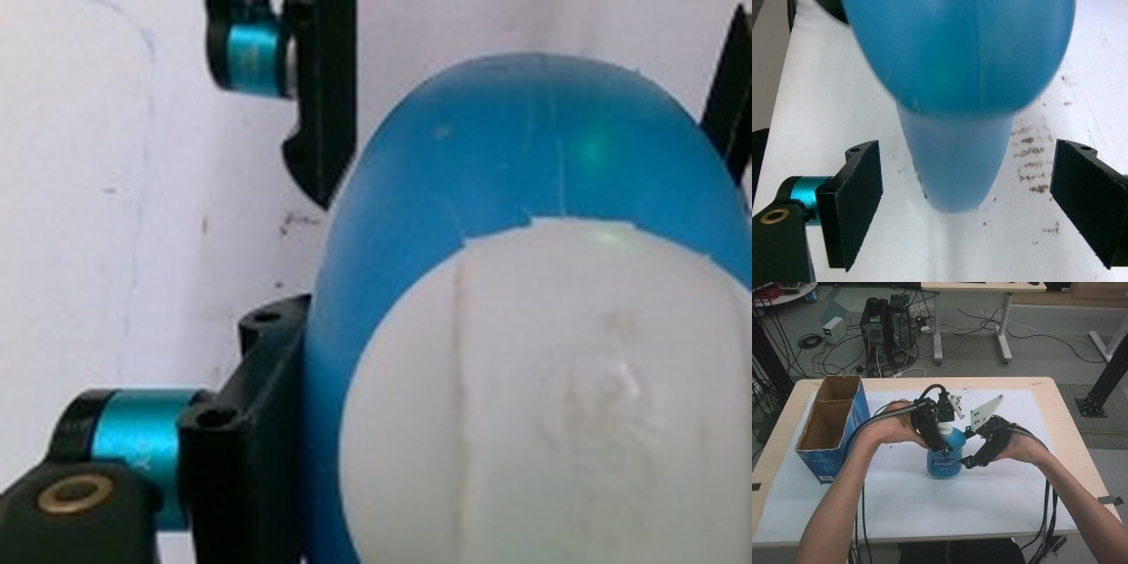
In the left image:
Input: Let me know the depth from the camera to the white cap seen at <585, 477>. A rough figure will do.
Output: The distance from the camera to the white cap seen at <585, 477> is 5 cm.
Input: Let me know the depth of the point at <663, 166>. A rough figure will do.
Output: The distance from the camera to the point at <663, 166> is 8 cm.
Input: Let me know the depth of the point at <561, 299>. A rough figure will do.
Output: The distance from the camera to the point at <561, 299> is 6 cm.
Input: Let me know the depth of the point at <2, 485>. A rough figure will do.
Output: The distance from the camera to the point at <2, 485> is 29 cm.
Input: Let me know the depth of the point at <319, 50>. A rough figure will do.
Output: The distance from the camera to the point at <319, 50> is 14 cm.
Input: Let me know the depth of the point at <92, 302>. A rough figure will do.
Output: The distance from the camera to the point at <92, 302> is 29 cm.
